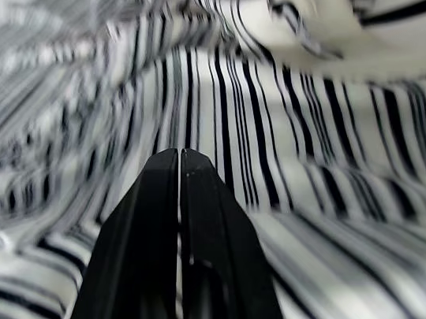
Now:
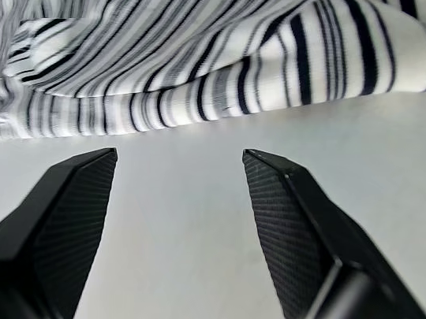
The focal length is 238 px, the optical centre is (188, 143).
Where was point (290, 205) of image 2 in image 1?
on the gripper
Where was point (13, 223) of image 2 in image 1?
on the gripper
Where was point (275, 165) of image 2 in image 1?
on the gripper
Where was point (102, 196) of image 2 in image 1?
on the gripper
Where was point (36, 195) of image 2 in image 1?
on the gripper
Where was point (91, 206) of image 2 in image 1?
on the gripper
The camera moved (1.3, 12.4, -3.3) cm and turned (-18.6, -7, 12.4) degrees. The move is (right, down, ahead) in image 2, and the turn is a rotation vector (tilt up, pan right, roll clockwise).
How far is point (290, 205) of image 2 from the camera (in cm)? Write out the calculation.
Same point in image 1: it moves with the camera, so can't triangulate
Depth ≈ 6.3 cm
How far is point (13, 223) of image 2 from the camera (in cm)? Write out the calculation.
Same point in image 1: it moves with the camera, so can't triangulate
Depth ≈ 5.5 cm
